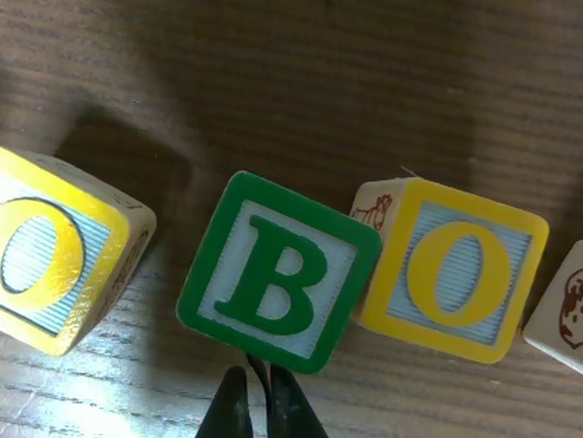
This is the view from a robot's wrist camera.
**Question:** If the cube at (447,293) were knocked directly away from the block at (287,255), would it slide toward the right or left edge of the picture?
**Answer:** right

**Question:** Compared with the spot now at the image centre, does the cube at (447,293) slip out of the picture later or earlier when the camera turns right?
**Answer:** later

